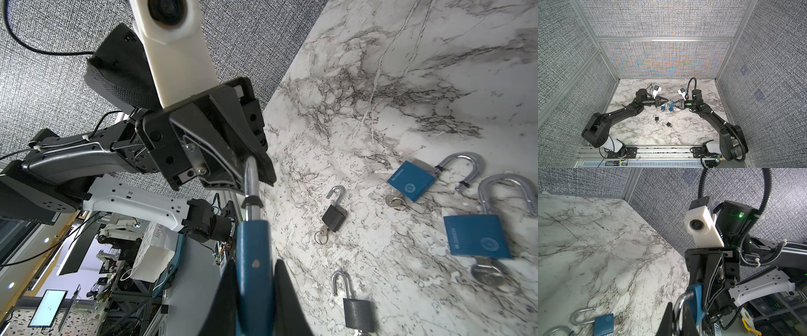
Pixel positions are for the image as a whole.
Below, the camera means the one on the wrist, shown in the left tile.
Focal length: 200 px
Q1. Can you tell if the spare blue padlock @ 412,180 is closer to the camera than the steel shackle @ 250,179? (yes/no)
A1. no

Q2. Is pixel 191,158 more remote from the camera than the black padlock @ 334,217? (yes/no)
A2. no

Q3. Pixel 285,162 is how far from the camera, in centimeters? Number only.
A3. 48

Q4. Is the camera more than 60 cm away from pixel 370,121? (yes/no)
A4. no

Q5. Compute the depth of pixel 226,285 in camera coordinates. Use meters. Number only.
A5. 0.07

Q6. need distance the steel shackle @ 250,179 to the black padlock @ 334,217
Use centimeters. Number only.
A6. 25

